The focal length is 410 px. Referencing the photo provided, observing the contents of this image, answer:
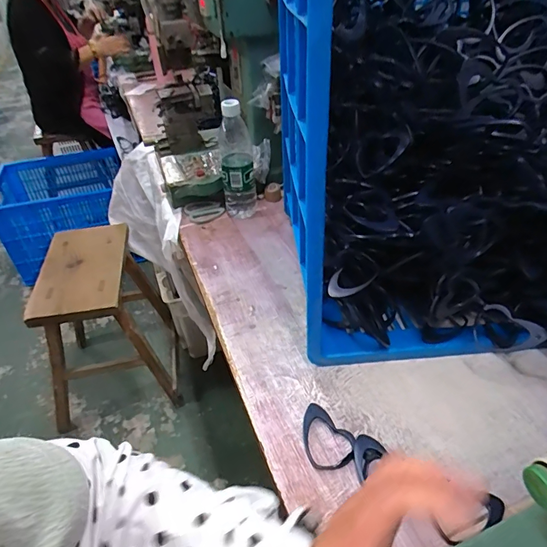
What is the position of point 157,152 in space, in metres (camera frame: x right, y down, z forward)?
(-0.297, -0.312, 1.062)

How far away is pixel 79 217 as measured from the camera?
1905 millimetres

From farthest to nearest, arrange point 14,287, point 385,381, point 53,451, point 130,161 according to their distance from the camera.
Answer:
point 14,287, point 130,161, point 385,381, point 53,451

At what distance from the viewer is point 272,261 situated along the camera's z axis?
0.760 m

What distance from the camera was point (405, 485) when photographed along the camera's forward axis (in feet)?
0.733

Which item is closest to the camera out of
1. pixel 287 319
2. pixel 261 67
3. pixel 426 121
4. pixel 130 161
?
pixel 426 121

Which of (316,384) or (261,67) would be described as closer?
(316,384)

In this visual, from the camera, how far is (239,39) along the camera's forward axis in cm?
77.7

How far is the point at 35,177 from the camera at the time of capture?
6.526ft

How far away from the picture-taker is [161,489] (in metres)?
0.310

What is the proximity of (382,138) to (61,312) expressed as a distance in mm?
867

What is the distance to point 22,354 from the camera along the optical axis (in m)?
1.538

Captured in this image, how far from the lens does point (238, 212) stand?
88.2cm

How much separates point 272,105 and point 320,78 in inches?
20.96

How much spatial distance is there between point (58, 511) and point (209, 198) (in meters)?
0.694

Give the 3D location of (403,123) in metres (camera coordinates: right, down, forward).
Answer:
(0.149, -0.173, 0.475)

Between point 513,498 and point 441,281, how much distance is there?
23.2 centimetres

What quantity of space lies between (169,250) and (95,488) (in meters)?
0.572

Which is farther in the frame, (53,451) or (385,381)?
(385,381)

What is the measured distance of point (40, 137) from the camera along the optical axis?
6.328 ft

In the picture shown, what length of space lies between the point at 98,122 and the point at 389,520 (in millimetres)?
2141

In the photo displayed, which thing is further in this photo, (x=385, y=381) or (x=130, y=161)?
(x=130, y=161)

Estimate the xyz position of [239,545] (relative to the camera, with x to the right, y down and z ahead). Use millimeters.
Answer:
(-23, 184, 279)
